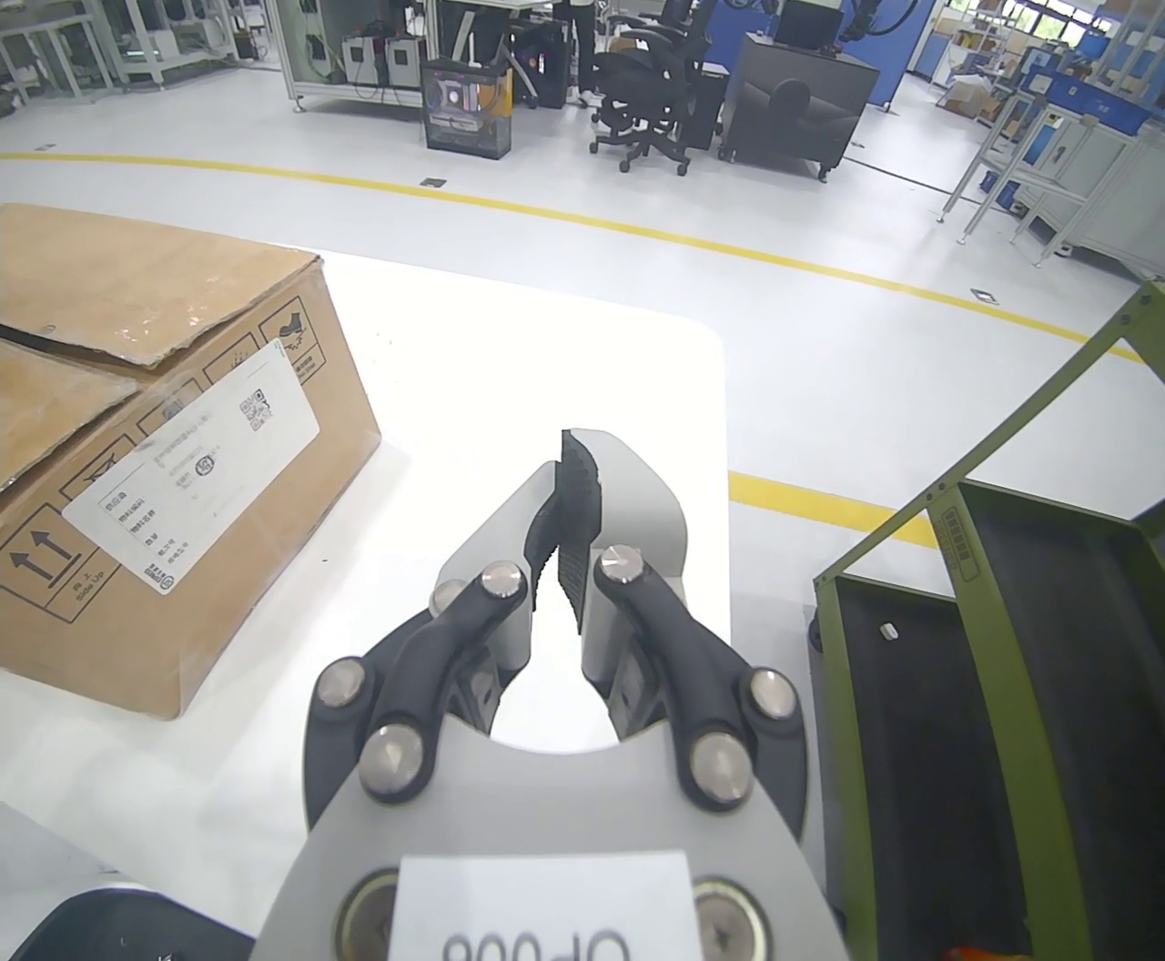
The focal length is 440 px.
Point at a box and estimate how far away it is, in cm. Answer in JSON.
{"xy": [187, 415], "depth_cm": 20.6}
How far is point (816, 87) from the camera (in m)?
2.428
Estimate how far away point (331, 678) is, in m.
0.070
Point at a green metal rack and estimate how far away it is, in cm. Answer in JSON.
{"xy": [988, 862], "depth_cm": 59.5}
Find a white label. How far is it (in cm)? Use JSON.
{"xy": [159, 509], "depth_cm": 20.3}
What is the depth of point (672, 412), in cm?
43.5
